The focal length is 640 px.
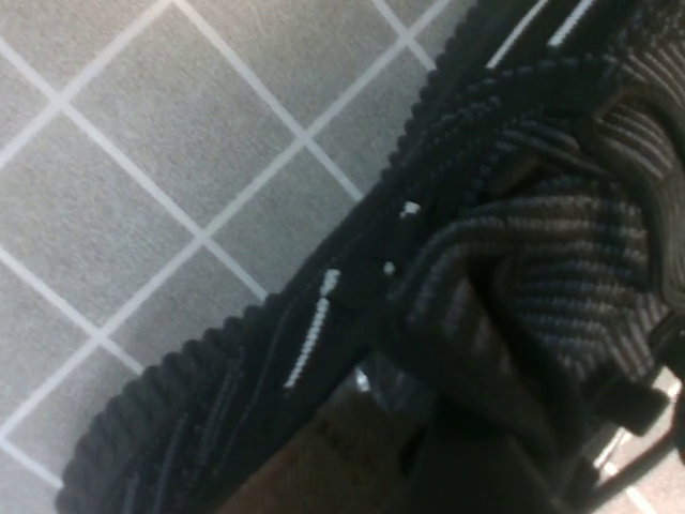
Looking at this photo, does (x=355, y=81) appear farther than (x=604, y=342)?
Yes

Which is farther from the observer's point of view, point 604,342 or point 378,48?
point 378,48

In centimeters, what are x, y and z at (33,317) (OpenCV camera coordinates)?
(-7.8, 1.4, 16.8)

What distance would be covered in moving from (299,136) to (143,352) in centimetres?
7.2

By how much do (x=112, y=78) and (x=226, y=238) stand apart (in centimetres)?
4.8

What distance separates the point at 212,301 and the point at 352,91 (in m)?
0.069

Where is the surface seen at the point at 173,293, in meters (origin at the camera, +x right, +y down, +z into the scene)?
(-0.043, 0.008, 0.175)

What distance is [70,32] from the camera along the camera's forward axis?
6.16 inches

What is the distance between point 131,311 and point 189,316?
0.050 ft

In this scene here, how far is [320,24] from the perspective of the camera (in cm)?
16.9

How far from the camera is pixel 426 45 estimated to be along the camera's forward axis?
17.6 centimetres

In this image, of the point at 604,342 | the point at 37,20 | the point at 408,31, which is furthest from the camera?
the point at 408,31

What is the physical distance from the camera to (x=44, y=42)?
15.6 centimetres

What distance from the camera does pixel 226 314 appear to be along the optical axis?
0.587ft

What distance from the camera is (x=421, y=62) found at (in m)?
0.177

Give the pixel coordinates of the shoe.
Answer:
(514, 214)

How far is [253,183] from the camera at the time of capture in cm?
17.3

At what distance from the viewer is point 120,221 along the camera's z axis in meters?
0.168
